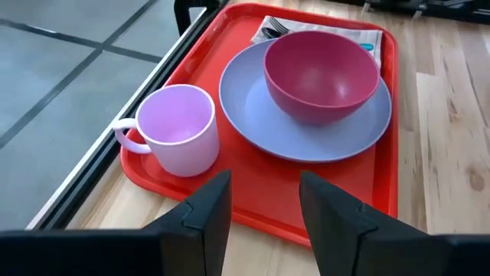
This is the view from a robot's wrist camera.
how do i move the hand so it points straight at the bowl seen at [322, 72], left/right and up/down
(Unit: centimetres)
Needs 10.6 cm to the right and 2.4 cm up to point at the bowl.
Give me the fingertip distance to the tray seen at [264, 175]. (Unit: centimetres)
Approximately 21.9 cm.
What depth would a depth sensor at the camera report for the bowl? (Unit: centimetres)
Maybe 38.1 cm.
